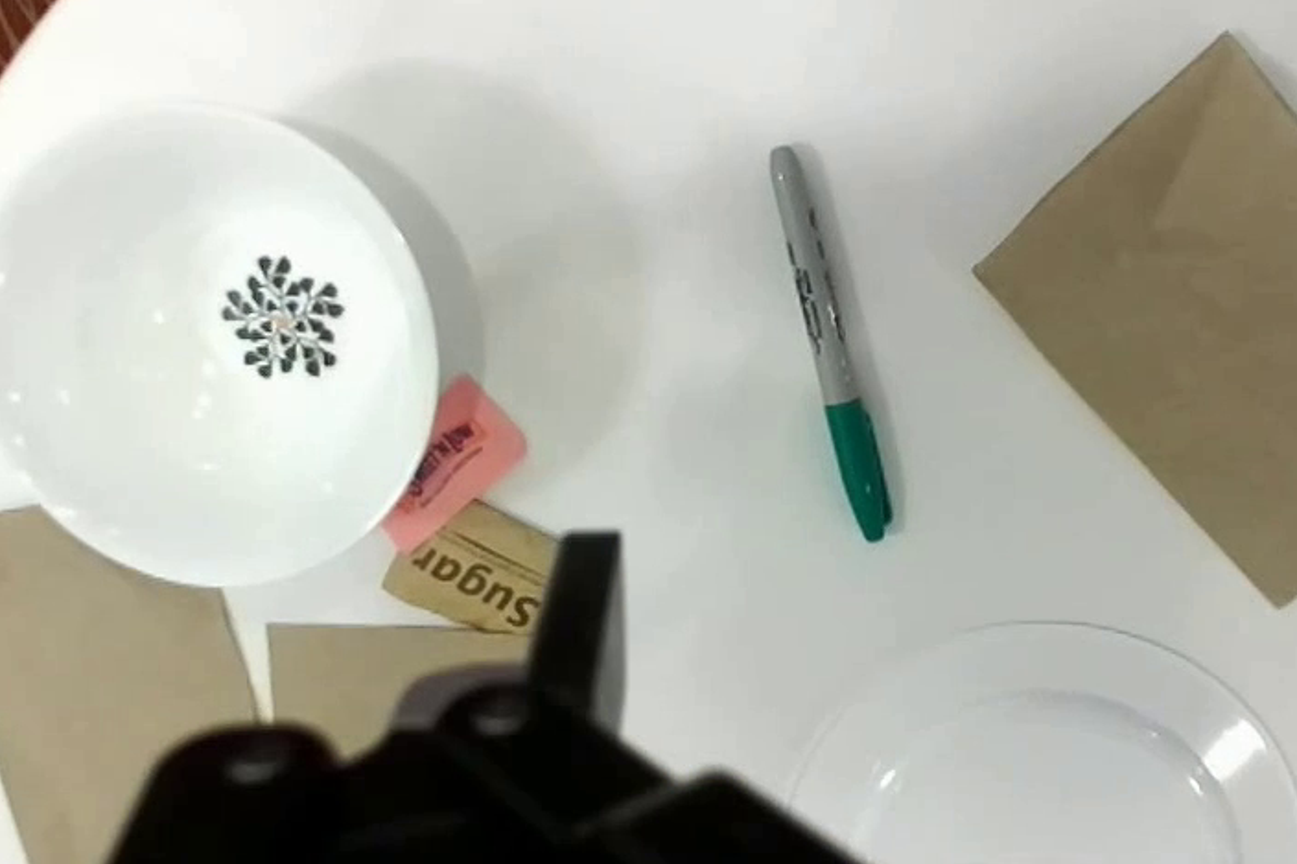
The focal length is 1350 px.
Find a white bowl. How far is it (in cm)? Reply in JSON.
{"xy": [214, 455], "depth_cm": 47.0}
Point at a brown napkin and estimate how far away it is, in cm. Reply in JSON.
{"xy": [1205, 275], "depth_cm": 43.9}
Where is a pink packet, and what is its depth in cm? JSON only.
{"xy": [476, 441], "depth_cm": 47.2}
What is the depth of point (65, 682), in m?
0.51
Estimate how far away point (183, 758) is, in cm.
10.8
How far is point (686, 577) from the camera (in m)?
0.48
